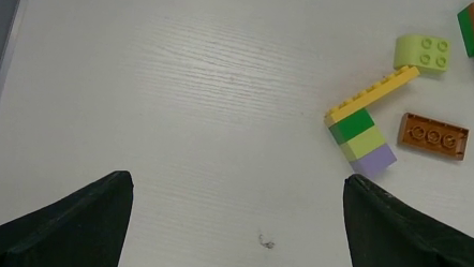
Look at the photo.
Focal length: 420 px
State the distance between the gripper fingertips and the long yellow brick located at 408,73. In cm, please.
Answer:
Approx. 29.3 cm.
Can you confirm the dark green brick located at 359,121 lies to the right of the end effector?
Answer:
Yes.
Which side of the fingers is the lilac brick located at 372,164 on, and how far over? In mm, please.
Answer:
115 mm right.
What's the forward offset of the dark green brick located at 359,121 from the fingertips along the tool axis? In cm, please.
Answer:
Approx. 16.9 cm.
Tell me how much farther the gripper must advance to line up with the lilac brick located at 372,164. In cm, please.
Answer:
Approx. 13.6 cm.
